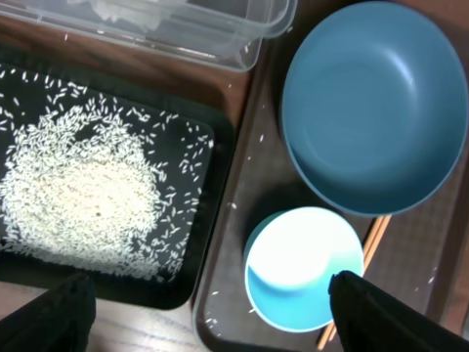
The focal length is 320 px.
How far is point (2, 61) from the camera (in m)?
0.28
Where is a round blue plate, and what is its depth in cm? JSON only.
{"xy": [376, 96], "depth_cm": 35.0}
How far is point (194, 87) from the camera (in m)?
0.32
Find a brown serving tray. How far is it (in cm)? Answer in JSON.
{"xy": [410, 270], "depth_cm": 37.5}
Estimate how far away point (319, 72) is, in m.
0.33
